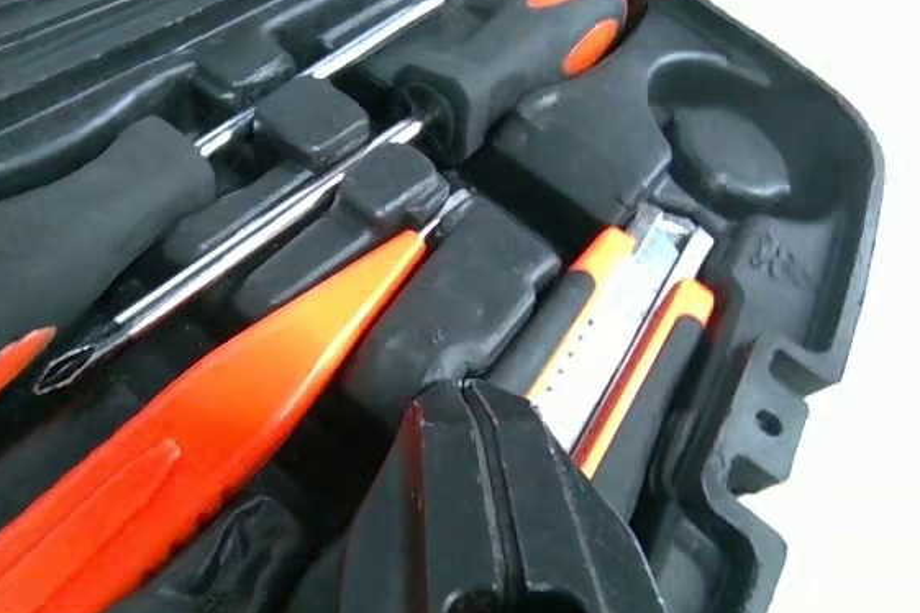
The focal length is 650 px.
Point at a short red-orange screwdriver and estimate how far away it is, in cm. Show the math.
Position in the image: (214, 451)
Opposite edges: (128, 425), (213, 514)
Apparent size = sqrt((213 - 128)^2 + (514 - 425)^2) = 123 px
Real size: about 1.7 cm
Distance = focal length * real size / apparent size = 650 * 1.7 / 123 = 9.0 cm
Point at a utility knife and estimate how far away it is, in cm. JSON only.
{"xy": [625, 328], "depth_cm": 11.7}
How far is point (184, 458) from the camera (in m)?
0.085
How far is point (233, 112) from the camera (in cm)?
12.0
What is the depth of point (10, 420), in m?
0.090
